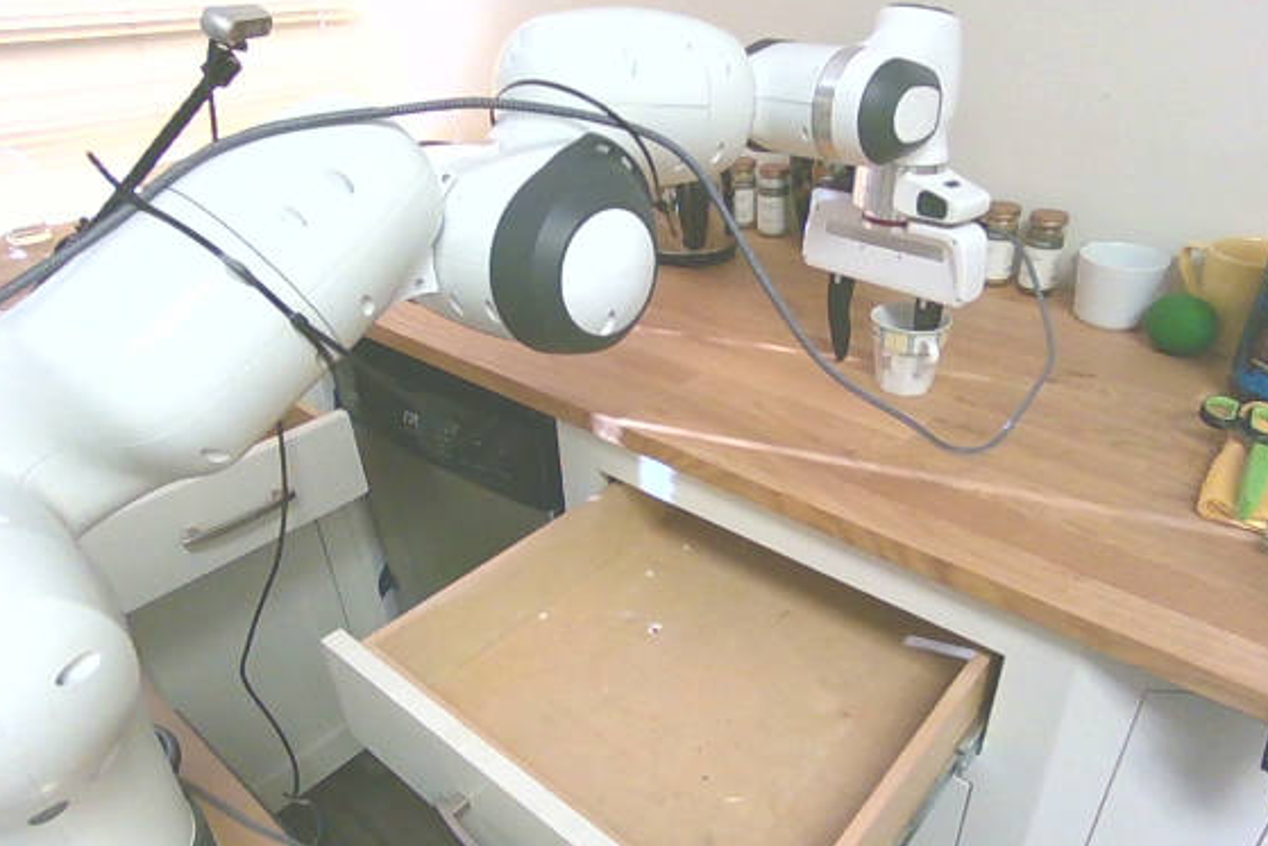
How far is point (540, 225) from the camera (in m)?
0.45
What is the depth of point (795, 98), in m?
0.75
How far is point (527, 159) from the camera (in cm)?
47.8
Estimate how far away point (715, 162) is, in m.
0.59
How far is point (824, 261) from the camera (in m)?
0.94
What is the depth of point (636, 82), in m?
0.52
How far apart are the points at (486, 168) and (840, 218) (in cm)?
50.7
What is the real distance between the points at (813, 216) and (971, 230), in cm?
17.6
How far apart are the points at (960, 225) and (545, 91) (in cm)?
45.7
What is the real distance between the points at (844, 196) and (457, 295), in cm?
53.6
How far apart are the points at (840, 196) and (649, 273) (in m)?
0.48
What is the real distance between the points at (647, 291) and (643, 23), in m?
0.17
